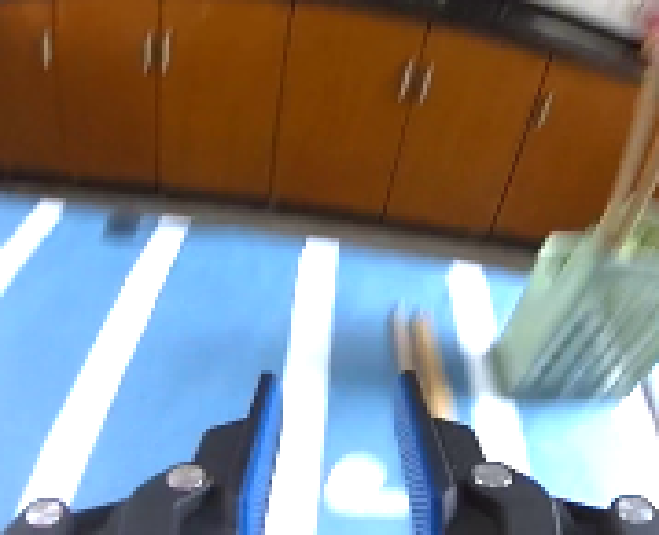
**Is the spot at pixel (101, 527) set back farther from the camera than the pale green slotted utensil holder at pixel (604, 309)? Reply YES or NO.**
NO

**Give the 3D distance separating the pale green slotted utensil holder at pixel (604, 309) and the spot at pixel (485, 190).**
130.6 cm

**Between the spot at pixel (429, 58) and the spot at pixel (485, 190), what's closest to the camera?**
The spot at pixel (429, 58)

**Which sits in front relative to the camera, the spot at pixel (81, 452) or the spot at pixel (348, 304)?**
The spot at pixel (81, 452)

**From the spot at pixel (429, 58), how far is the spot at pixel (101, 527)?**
135.7 cm

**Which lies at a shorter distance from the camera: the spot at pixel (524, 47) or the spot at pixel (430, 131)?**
The spot at pixel (524, 47)

